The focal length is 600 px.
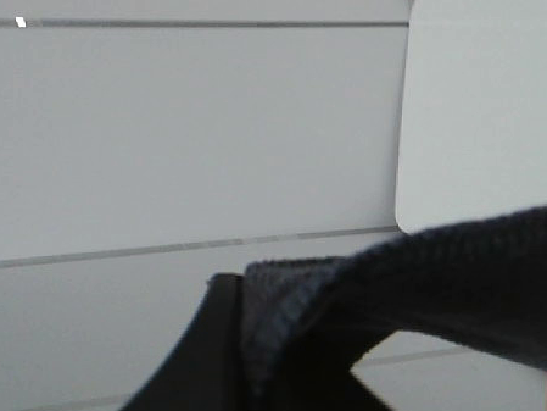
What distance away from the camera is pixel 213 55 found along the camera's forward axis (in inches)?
33.36

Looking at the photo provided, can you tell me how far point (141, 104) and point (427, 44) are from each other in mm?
467

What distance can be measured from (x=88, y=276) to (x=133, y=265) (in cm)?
6.5

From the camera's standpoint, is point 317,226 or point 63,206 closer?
point 63,206

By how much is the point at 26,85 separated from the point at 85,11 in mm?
127

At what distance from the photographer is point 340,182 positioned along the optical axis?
968 mm

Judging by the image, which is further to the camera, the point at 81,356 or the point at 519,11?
the point at 81,356

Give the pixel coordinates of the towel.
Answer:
[503,283]

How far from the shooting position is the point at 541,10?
0.738m

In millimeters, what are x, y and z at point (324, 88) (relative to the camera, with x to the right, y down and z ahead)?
(79, -180, 919)

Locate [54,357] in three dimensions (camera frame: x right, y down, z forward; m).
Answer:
(-0.318, 0.220, 0.882)

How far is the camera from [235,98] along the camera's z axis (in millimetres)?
875

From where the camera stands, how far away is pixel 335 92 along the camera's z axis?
0.927 m

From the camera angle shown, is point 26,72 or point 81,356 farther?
point 81,356

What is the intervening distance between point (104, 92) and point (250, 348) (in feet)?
2.553

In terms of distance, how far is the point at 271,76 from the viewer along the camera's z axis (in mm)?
884

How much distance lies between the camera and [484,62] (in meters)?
0.845

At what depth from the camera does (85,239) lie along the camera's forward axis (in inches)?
33.79
